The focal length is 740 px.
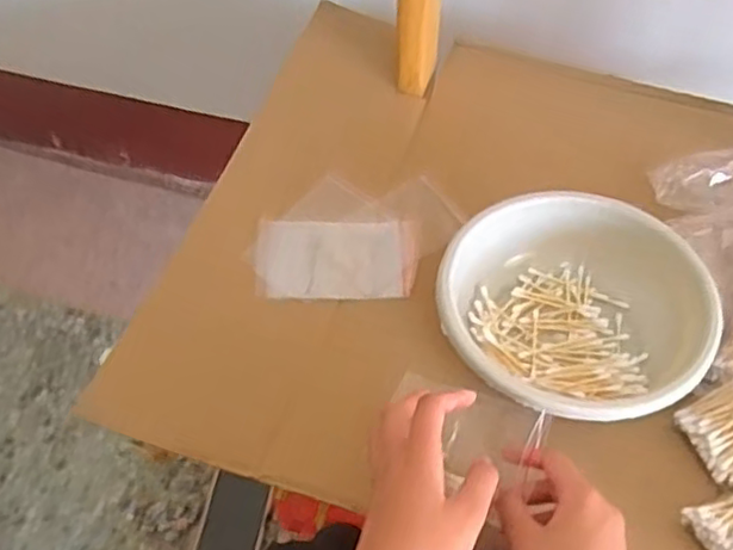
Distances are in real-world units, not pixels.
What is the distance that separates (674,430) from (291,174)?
0.381 m

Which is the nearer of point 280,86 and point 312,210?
point 312,210

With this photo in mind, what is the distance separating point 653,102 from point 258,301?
0.457 m

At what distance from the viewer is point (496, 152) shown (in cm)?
71.7

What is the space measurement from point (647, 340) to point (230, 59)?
0.912m

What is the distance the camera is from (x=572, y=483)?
1.326 ft

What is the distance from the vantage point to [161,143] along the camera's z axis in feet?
4.323

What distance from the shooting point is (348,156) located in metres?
0.685

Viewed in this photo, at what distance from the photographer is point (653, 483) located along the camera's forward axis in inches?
19.33

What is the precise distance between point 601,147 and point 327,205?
27.9 cm

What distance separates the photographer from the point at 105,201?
1293 millimetres

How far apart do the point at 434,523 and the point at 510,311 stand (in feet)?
0.832

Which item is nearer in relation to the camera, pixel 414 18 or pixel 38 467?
pixel 414 18

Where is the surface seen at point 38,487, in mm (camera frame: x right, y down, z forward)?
(-427, 278, 954)

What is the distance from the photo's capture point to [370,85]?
2.415 ft

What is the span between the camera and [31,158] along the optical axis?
1.360 metres

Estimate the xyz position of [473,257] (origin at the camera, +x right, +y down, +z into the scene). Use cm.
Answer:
(8.1, -1.3, 55.4)

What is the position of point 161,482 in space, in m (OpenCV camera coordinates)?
(-0.269, 0.274, 0.957)

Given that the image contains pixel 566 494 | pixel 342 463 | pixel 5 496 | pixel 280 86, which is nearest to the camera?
pixel 566 494

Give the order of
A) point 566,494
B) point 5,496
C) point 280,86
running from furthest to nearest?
1. point 5,496
2. point 280,86
3. point 566,494

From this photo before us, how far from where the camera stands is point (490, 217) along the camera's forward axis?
54.7cm

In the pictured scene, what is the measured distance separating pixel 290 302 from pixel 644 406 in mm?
285

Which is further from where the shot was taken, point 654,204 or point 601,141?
point 601,141
